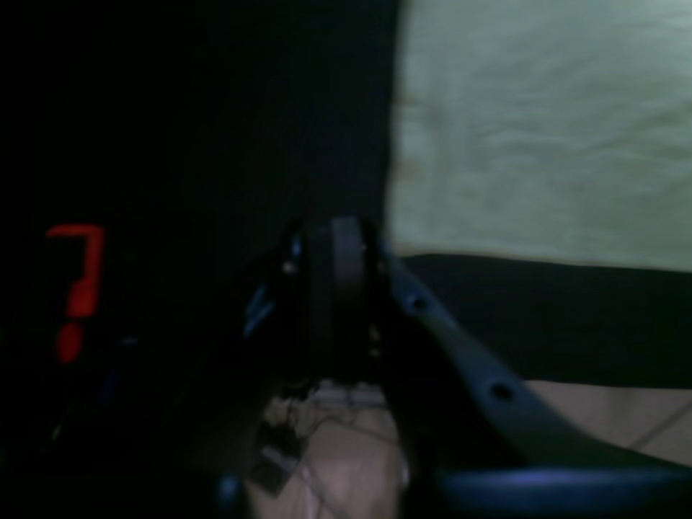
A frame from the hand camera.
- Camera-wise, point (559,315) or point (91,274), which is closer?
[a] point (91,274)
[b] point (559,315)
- [a]
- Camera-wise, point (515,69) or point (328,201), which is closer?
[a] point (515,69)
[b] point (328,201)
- [b]
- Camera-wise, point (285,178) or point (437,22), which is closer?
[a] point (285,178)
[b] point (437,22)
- [a]
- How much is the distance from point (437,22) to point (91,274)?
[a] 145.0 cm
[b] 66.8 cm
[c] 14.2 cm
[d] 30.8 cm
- [d]
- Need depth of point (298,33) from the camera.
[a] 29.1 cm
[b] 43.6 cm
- [a]
